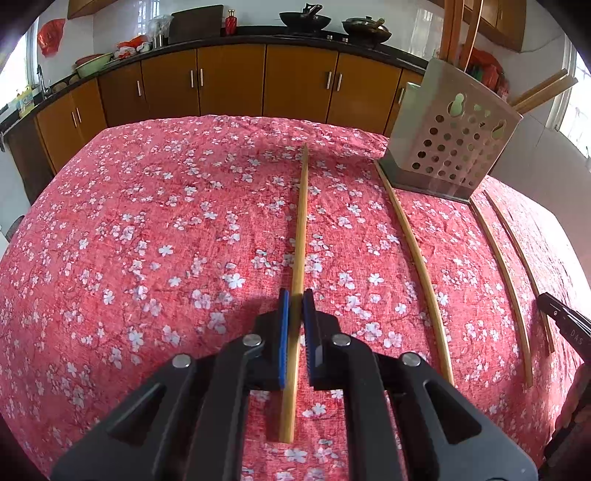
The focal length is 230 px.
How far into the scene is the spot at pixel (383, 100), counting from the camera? 106.7 cm
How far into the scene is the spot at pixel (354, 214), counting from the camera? 18.4 cm
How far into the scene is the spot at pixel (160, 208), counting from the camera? 16.4 cm
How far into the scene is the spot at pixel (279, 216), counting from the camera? 17.2 cm
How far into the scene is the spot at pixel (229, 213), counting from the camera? 16.9 cm
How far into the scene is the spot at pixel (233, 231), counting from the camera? 15.7 cm
